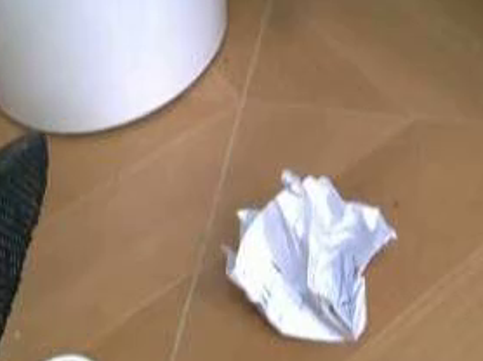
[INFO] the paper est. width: 0.115m
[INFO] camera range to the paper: 0.493m
